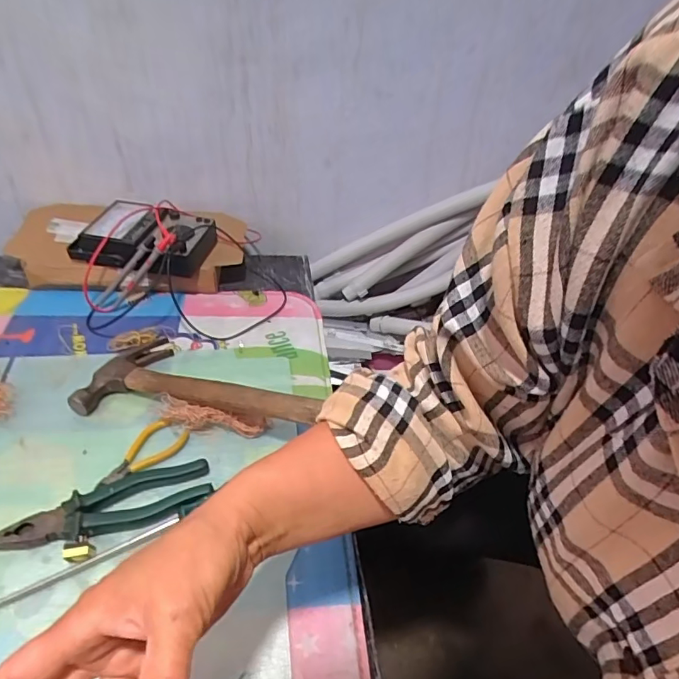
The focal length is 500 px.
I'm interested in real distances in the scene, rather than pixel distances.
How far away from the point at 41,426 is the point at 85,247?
0.261m

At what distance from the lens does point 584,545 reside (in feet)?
0.887

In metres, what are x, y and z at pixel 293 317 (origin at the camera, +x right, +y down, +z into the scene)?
(-0.068, -0.033, 0.735)

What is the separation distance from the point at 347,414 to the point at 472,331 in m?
0.098

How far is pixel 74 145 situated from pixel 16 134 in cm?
7.3

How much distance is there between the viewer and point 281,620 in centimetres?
43.5

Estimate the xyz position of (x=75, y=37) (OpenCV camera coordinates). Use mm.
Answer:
(-314, -358, 595)

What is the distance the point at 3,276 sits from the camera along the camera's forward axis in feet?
2.403

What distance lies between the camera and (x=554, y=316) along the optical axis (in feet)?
0.841

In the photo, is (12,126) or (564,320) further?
(12,126)

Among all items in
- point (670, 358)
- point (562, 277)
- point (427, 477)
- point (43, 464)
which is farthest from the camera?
point (43, 464)

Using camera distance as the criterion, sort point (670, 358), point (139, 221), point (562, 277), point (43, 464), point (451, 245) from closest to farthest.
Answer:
point (670, 358), point (562, 277), point (43, 464), point (139, 221), point (451, 245)

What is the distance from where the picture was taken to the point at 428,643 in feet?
2.273

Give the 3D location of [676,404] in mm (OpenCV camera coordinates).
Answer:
(115, 22, 172)

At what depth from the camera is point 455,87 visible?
842mm

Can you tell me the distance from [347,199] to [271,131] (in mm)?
203

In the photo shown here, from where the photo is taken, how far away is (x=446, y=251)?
36.93 inches

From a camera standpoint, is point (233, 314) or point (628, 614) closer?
point (628, 614)

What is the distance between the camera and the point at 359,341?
3.077 feet

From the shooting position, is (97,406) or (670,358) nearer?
(670,358)

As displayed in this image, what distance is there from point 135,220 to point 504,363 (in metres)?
0.580

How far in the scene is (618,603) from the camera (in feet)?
0.855

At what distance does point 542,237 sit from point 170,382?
444 mm
